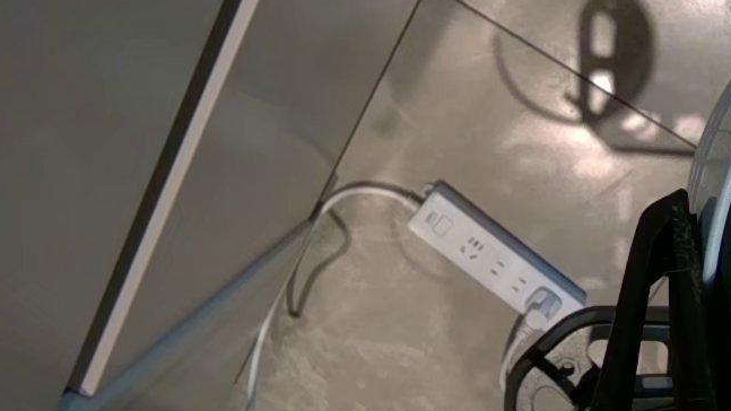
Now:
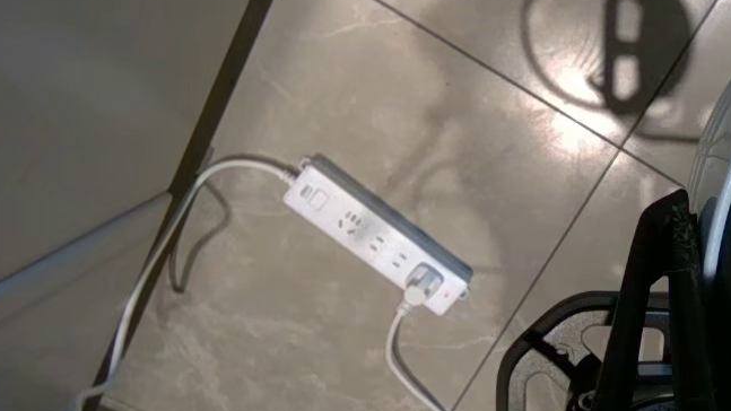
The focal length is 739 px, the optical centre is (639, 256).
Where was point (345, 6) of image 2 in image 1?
[475, 37]
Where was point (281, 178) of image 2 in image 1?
[404, 205]
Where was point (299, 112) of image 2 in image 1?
[424, 140]
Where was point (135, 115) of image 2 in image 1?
[307, 148]
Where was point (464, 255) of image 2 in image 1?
[578, 278]
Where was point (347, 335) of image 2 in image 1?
[458, 358]
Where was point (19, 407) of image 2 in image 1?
out of view
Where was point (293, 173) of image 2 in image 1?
[416, 199]
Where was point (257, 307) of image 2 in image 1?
[370, 331]
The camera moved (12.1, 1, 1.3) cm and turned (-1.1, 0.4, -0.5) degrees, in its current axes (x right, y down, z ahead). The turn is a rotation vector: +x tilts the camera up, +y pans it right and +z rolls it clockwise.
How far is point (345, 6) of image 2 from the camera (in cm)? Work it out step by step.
Match in image 1: (475, 37)
Lens distortion: small
With the camera's turn undone = (475, 37) rotated by (1.1, -0.4, 0.5) degrees = (471, 20)
Parallax in x = 471 − 345 = 126 px
Pixels from centre = 471 − 639 = -168 px
Depth = (focal length × move right − pixels from centre × move ahead) / parallax = (739 × 12.1 − (-168) × 1.3) / 126 = (8941.9 − (-218.4)) / 126 = 9160.3 / 126 = 72.7 cm
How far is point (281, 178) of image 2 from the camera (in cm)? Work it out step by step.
Match in image 1: (404, 205)
Lens distortion: small
With the camera's turn undone = (404, 205) rotated by (1.1, -0.4, 0.5) degrees = (398, 189)
Parallax in x = 398 − 281 = 117 px
Pixels from centre = 398 − 639 = -241 px
Depth = (focal length × move right − pixels from centre × move ahead) / parallax = (739 × 12.1 − (-241) × 1.3) / 117 = (8941.9 − (-313.3)) / 117 = 9255.2 / 117 = 79.1 cm
